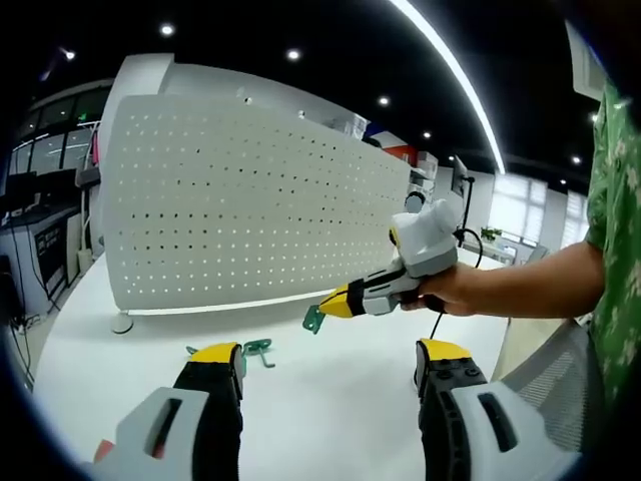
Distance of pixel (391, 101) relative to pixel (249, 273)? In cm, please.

370.6 cm.

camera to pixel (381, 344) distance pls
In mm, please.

341 mm.

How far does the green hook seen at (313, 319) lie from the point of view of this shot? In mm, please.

278 mm.

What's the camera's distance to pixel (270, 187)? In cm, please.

35.3 cm.

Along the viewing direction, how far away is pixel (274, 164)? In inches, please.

13.5 in.

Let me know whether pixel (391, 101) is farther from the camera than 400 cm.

No.

